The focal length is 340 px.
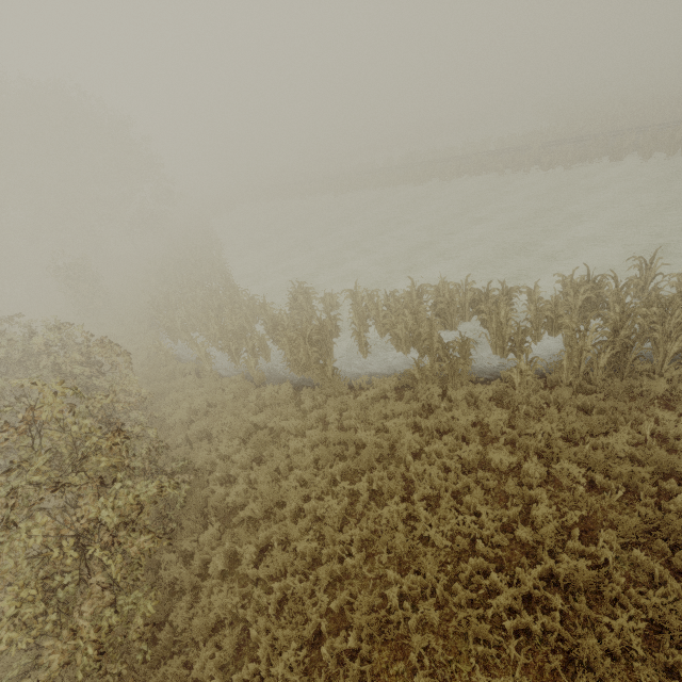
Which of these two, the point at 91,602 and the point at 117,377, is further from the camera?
the point at 117,377

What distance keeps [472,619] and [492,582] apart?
89cm

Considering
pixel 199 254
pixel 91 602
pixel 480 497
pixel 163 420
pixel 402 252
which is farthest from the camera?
pixel 199 254

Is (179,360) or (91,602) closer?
(91,602)

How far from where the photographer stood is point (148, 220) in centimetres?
3108

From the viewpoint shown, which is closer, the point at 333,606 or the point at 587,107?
the point at 333,606

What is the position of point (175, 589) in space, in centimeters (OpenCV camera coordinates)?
(-334, 502, 688)

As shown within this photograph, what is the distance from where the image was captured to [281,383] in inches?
476

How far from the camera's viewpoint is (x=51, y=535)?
453cm

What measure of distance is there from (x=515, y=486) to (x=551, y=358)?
394cm

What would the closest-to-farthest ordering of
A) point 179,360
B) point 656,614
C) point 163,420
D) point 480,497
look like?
point 656,614 → point 480,497 → point 163,420 → point 179,360

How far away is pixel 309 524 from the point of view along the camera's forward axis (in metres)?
7.30

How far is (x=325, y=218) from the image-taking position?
32281 mm

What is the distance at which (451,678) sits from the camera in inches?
200

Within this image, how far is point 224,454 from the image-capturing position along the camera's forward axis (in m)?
9.69

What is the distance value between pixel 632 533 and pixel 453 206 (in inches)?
971

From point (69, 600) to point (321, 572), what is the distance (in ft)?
13.5

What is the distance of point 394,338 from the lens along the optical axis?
11.4m

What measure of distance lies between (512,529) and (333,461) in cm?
400

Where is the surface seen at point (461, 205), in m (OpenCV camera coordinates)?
(9.16, -10.28, 25.81)

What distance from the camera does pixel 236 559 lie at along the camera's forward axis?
730cm
